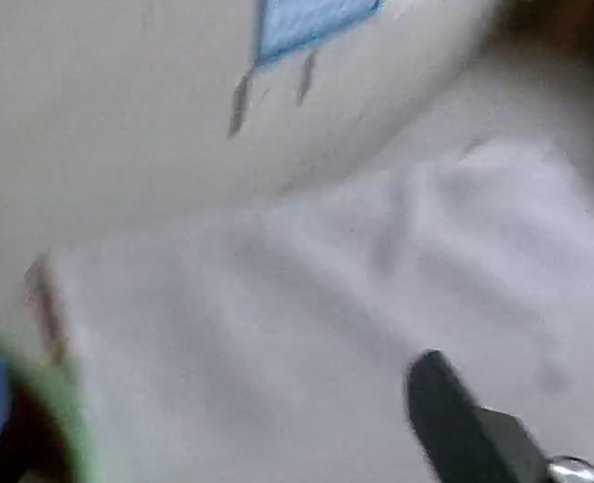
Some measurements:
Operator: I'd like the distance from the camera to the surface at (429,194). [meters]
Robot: about 0.502 meters
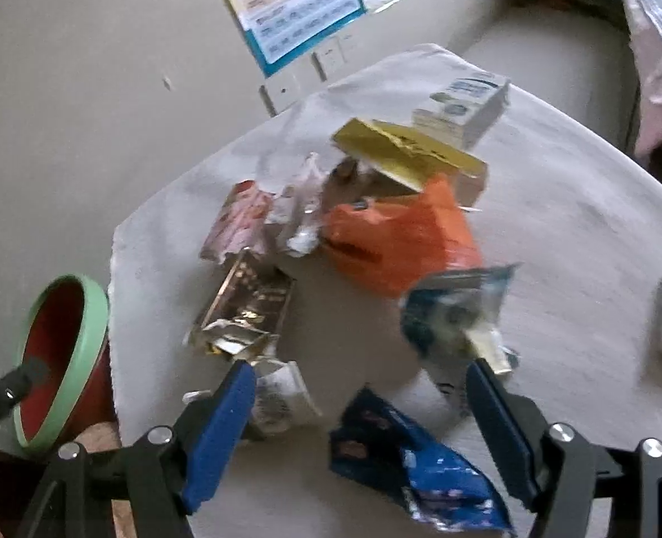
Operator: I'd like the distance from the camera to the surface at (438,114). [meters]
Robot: about 0.272 meters
